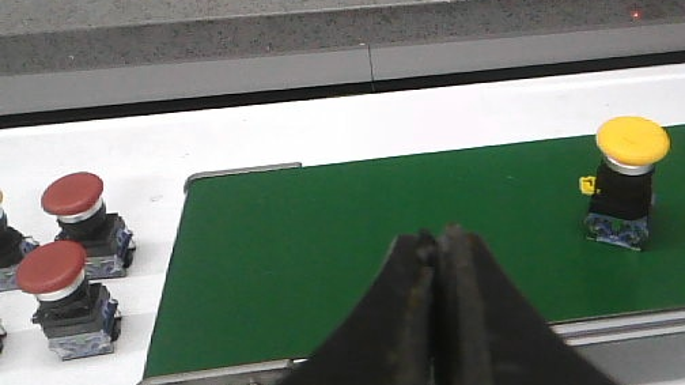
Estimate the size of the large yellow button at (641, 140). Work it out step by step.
Real size ≈ 3.8 cm
Endpoints: (597, 140), (669, 140)
Apparent size = 669 − 597 = 72 px
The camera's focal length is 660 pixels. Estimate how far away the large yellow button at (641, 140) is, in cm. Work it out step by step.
Distance from the camera = focal length × real size / apparent size = 660 × 3.8 / 72 = 34.8 cm
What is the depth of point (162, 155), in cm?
58.2
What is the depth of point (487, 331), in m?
0.081
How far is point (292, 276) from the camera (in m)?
0.388
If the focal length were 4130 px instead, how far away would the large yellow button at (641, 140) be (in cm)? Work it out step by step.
Distance from the camera = focal length × real size / apparent size = 4130 × 3.8 / 72 = 218.0 cm
